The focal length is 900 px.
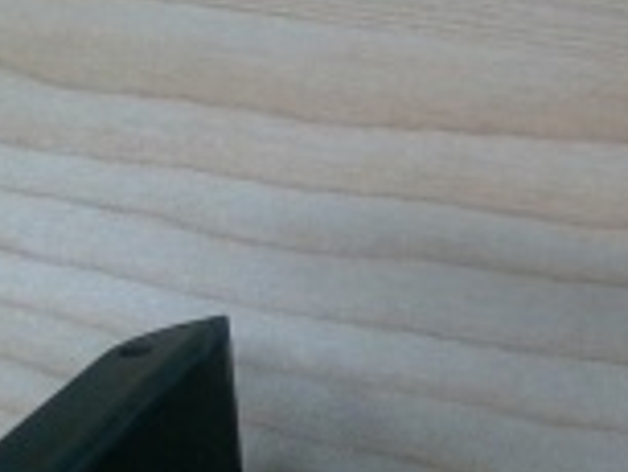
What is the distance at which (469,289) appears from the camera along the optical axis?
11.3 centimetres

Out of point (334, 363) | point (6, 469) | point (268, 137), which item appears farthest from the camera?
point (268, 137)

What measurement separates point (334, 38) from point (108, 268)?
0.048m

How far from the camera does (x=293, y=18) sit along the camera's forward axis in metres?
0.146

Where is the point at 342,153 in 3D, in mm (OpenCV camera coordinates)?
(5, -11, 129)

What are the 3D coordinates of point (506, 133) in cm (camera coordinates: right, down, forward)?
(2.7, -1.5, 12.6)

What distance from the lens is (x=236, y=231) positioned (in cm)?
12.5

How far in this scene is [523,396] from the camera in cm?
10.4

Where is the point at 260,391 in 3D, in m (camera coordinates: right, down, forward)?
(-0.006, 0.019, 0.111)

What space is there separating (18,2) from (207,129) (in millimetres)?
43

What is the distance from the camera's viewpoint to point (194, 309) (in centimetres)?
11.9

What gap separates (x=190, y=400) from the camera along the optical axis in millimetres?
82

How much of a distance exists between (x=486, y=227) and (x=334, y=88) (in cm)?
3.3

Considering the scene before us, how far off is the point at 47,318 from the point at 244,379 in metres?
0.028

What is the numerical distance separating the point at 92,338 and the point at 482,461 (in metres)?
0.052

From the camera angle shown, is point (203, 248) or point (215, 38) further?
point (215, 38)

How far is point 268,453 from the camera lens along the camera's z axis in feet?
0.351

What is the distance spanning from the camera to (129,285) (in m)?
0.123

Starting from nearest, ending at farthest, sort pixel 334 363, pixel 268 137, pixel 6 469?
pixel 6 469 < pixel 334 363 < pixel 268 137

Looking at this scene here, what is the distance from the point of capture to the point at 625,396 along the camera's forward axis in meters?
0.101

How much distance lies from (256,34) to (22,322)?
5.5cm
